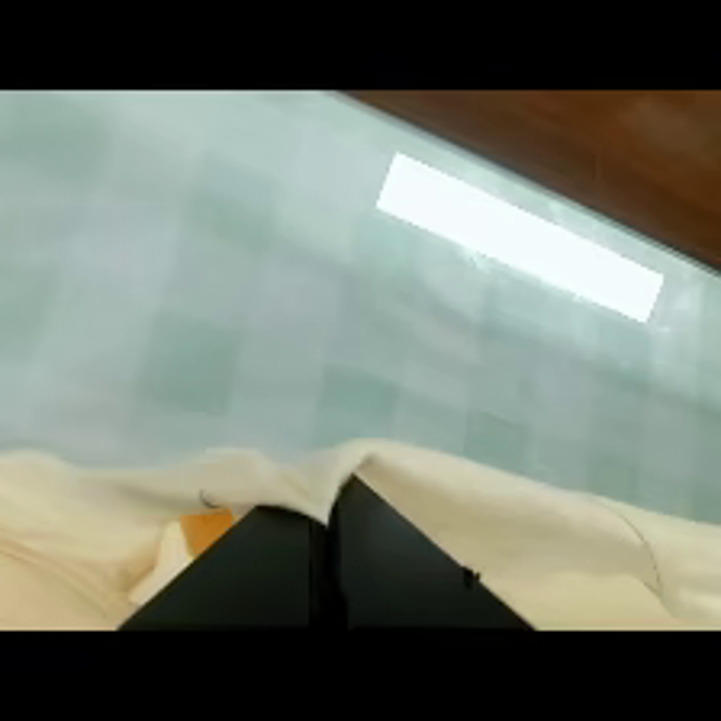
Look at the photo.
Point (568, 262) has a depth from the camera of 43.1 cm.
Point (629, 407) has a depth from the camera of 42.9 cm.
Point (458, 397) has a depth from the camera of 38.0 cm.
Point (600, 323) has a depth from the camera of 43.3 cm.
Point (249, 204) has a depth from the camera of 34.9 cm.
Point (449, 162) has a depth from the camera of 40.7 cm.
